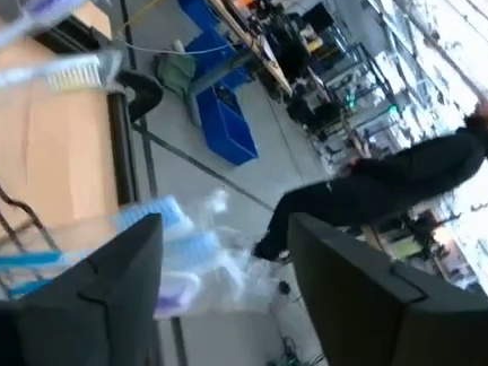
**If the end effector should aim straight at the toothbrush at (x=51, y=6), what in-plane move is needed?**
Left by 7.6cm, then up by 6.6cm

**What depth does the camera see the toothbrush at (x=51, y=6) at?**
17.1cm

